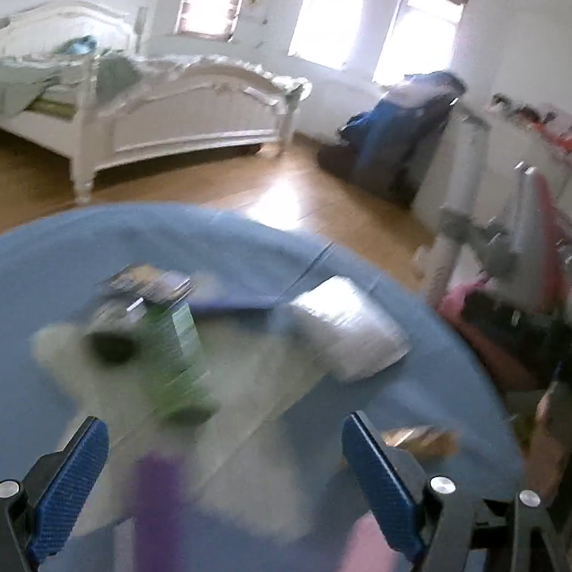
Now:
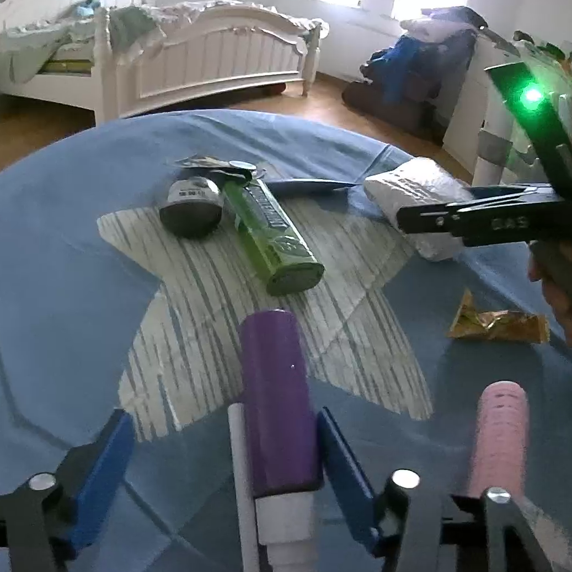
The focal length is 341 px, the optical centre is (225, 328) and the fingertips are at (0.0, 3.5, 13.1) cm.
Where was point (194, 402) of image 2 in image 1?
[96, 515]
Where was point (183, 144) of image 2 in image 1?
[123, 251]
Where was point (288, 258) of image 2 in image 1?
[183, 401]
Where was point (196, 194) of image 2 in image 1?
[115, 326]
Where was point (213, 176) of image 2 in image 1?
[136, 303]
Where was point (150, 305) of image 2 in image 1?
[70, 424]
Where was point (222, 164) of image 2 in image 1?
[146, 289]
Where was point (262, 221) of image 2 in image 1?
[169, 359]
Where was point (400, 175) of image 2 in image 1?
[320, 302]
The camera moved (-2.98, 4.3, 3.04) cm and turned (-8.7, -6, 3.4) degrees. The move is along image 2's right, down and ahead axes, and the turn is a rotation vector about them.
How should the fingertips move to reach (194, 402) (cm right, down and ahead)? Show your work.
In image 1: (96, 515)
Lens distortion: too large to triangulate
Depth ≈ 12.9 cm
Right of the camera = (x − centre x) × depth ÷ focal length = (194 − 225) × 12.9 ÷ 341 = -1.2 cm
Down from the camera = (y − centre y) × depth ÷ focal length = (402 − 328) × 12.9 ÷ 341 = 2.8 cm
Offset = (right, down, depth) − fingertips = (-1.2, 2.8, 12.9) − (0.0, 3.5, 13.1) = (-1.2, -0.7, -0.2) cm
Between the fingers? yes
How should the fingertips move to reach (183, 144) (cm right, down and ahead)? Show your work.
In image 1: (123, 251)
Lens distortion: too large to triangulate
Depth ≈ 24.9 cm
Right of the camera ≈ -3.4 cm
Down from the camera ≈ -15.1 cm
Offset = (right, down, depth) − fingertips = (-3.4, -15.1, 24.9) − (0.0, 3.5, 13.1) = (-3.4, -18.6, 11.8) cm
Between the fingers? no
